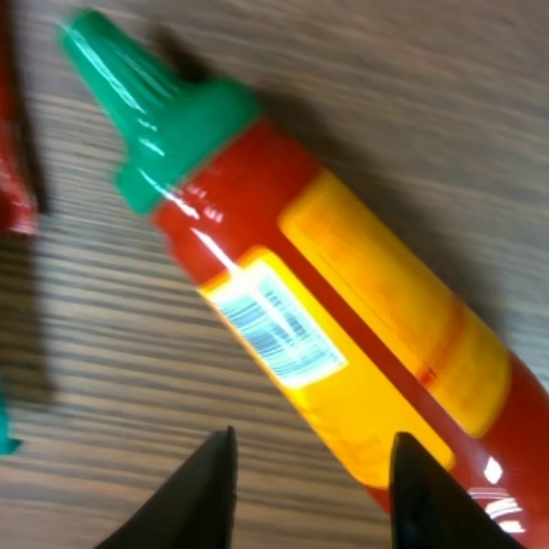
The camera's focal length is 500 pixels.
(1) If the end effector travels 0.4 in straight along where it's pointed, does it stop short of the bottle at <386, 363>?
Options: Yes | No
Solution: Yes
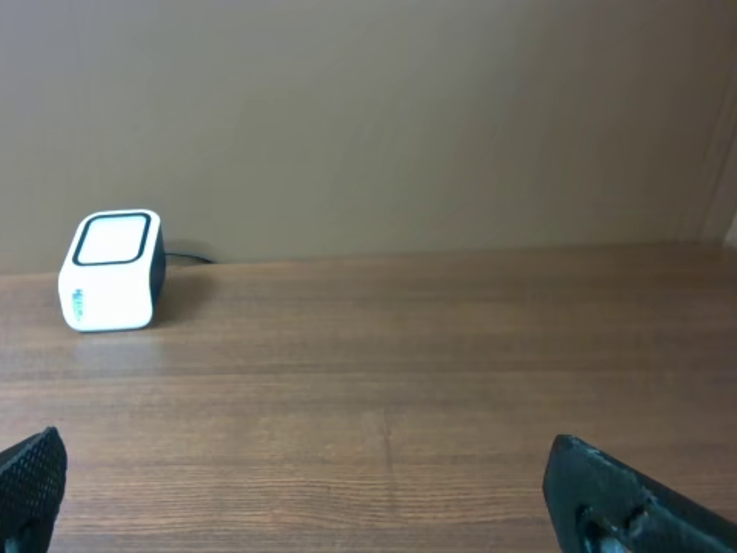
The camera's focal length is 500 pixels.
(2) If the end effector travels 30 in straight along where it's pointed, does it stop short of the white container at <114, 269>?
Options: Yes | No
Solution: No
